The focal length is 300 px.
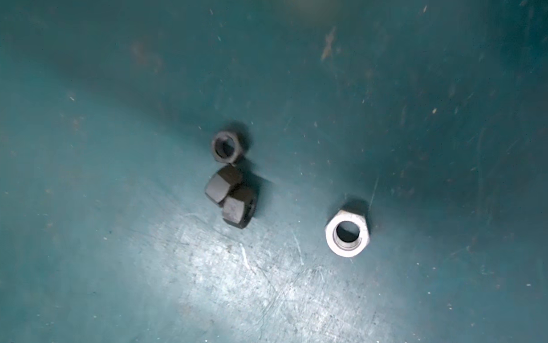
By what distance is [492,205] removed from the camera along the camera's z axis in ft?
0.50

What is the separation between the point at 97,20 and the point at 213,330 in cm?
19.6

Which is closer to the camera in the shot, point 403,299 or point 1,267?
point 403,299

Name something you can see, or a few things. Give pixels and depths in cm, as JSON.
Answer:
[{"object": "desktop", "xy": [73, 74], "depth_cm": 21.9}, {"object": "silver nut", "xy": [347, 233], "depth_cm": 17.3}]

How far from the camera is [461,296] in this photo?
155 millimetres

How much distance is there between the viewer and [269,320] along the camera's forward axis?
0.19 metres

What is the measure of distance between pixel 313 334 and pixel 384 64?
0.514ft

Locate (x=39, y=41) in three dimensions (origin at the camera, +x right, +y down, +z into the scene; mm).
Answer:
(-145, -75, 224)

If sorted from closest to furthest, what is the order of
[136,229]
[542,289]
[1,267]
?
[542,289] → [136,229] → [1,267]

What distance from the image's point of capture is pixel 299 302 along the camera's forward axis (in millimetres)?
181

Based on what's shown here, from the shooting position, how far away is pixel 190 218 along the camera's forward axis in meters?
0.20

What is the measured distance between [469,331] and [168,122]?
217 mm

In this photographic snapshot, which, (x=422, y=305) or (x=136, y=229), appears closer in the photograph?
(x=422, y=305)

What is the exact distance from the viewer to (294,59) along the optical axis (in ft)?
0.59

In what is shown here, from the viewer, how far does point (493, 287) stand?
151mm

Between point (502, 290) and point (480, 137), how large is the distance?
0.08m

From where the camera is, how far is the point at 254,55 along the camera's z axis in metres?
0.19

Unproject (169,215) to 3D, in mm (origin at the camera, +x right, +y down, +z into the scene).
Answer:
(-64, 27, 203)
